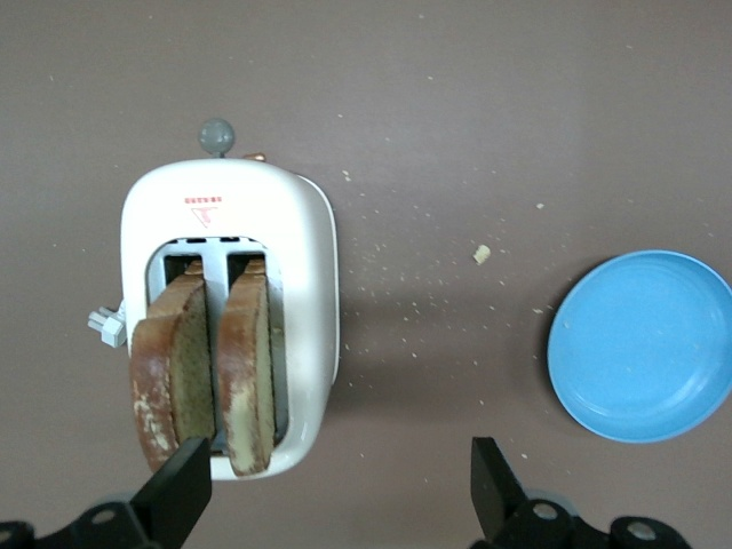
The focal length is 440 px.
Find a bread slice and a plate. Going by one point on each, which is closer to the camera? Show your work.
Bread slice: pixel (243, 349), depth: about 22.1 cm
Plate: pixel (642, 332), depth: about 45.6 cm
Compare the depths: 22.1 < 45.6
Closer to the camera: bread slice
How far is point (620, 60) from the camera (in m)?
0.423
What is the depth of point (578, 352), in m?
0.456
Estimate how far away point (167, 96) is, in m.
0.424
